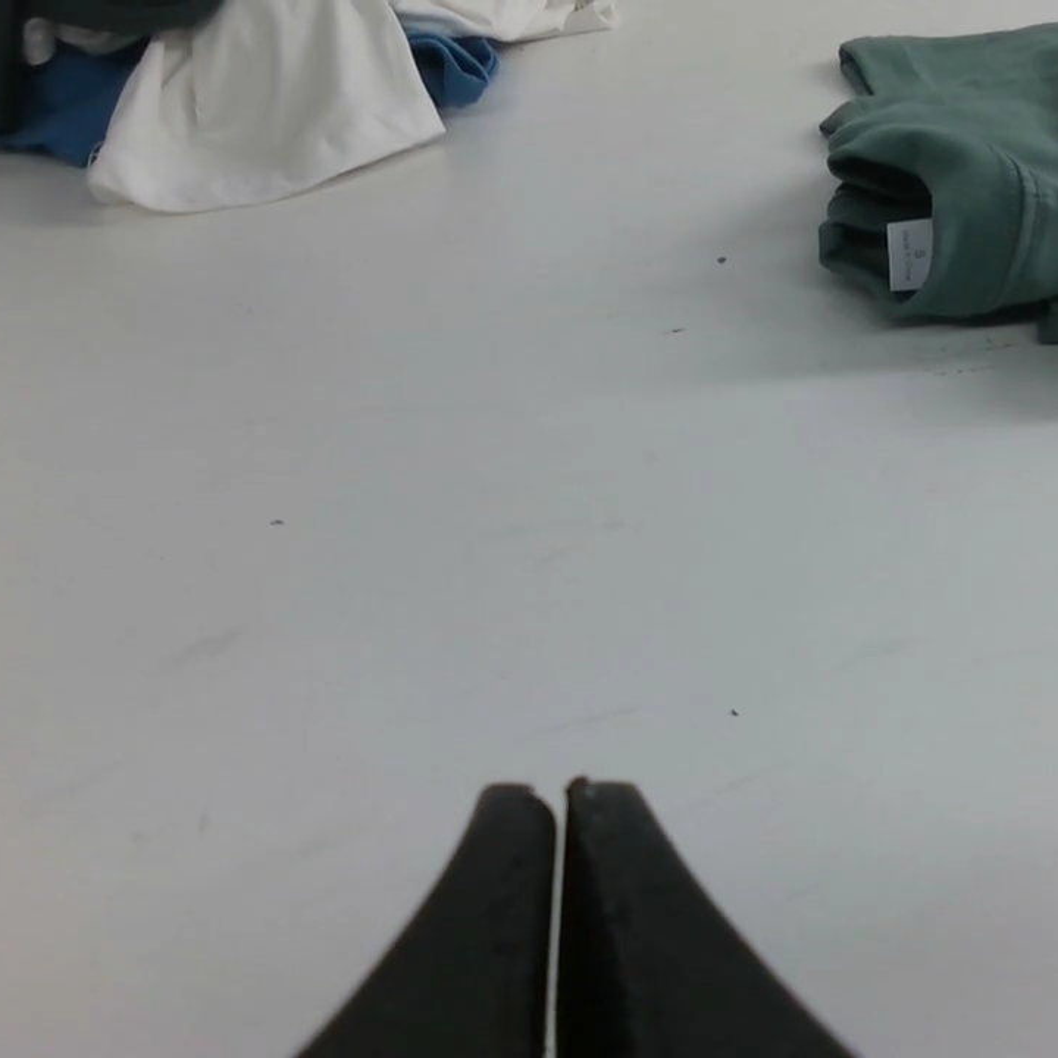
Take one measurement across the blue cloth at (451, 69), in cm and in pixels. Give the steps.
Physical size ≈ 3.4 cm
Edge pixels: (419, 69), (497, 69)
Size in pixels = 497 - 419 = 78 px
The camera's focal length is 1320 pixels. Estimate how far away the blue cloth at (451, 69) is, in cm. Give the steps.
Depth = focal length * physical size / size in pixels = 1320 * 3.4 / 78 = 57.5 cm
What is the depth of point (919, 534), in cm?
33.7
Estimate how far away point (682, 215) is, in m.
0.482
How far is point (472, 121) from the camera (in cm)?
56.5
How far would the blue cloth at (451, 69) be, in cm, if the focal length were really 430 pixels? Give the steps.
Depth = focal length * physical size / size in pixels = 430 * 3.4 / 78 = 18.7 cm
